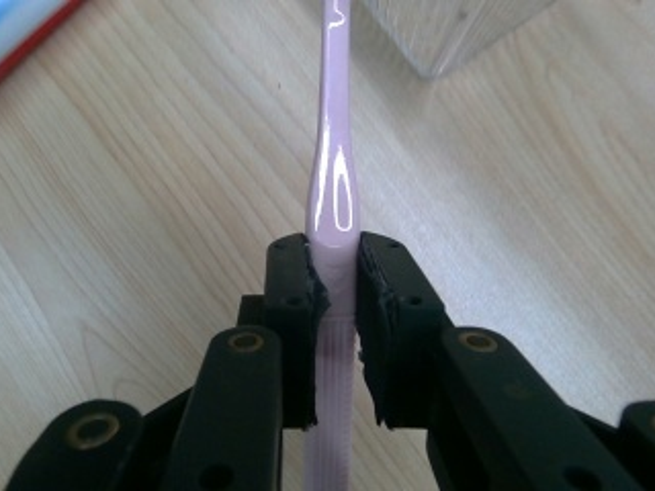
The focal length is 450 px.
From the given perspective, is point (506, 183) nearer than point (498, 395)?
No

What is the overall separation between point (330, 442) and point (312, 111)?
146mm

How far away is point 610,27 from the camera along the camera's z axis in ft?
0.671

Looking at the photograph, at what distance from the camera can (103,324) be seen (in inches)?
7.52

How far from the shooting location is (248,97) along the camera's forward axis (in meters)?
0.202

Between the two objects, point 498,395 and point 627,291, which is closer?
point 498,395

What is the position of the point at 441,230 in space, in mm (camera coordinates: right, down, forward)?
(48, -7, 195)

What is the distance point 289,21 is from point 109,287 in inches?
5.82

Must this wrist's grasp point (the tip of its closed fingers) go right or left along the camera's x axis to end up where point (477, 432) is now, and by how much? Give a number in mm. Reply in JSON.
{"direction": "right", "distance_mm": 19}

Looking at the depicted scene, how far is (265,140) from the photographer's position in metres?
0.200

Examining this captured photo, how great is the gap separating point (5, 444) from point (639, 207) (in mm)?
294

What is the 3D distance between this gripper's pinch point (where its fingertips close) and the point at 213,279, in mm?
95

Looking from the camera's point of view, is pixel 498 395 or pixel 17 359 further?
pixel 17 359

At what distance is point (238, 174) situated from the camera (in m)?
0.198

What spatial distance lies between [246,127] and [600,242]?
16.0 centimetres

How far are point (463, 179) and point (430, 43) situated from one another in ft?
0.187

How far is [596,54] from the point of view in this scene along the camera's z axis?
20.3cm

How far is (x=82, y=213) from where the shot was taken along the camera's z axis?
196 mm

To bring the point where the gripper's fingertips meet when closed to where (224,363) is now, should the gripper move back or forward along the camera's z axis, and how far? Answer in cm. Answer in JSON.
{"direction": "back", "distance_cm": 4.8}

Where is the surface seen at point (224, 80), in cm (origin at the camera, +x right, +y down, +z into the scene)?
(-4.8, -7.7, 20.3)

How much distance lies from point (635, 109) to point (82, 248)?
25.1 centimetres

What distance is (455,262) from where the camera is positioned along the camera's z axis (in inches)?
7.61

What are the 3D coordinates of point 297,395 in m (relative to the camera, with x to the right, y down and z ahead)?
(-0.005, 0.026, 0.077)

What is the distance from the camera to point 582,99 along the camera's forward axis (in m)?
0.201

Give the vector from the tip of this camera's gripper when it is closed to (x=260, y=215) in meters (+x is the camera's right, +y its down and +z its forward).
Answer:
(-0.030, -0.022, 0.083)
